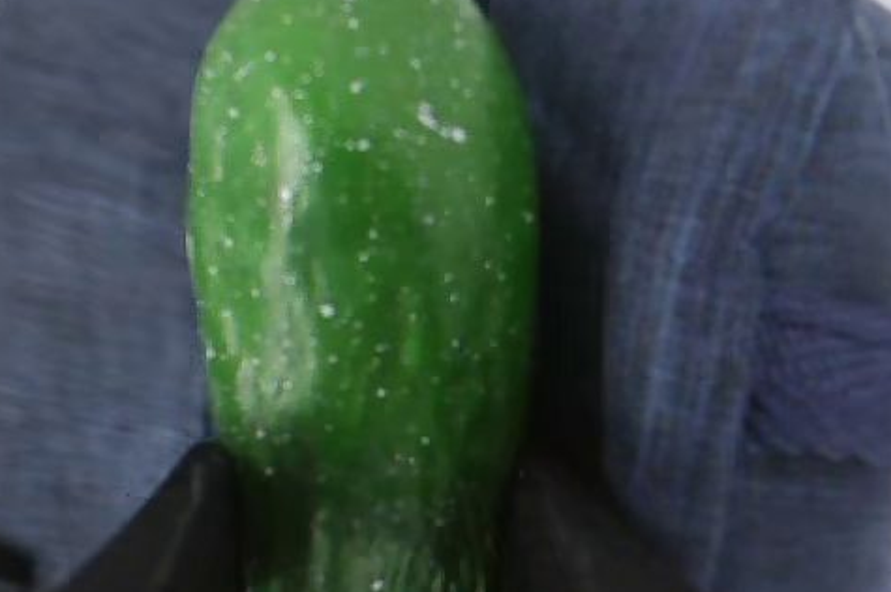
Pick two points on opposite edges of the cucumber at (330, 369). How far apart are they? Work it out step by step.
Physical size: about 3.7 cm
Edge pixels: (209, 369), (529, 369)
Size in the image = 529 - 209 = 320 px
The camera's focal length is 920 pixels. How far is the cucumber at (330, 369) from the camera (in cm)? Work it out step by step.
Distance = focal length * physical size / size in the image = 920 * 3.7 / 320 = 10.6 cm
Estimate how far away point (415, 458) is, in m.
0.101
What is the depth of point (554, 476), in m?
0.105
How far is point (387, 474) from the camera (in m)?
0.101
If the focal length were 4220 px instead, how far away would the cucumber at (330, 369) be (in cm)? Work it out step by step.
Distance = focal length * physical size / size in the image = 4220 * 3.7 / 320 = 48.8 cm
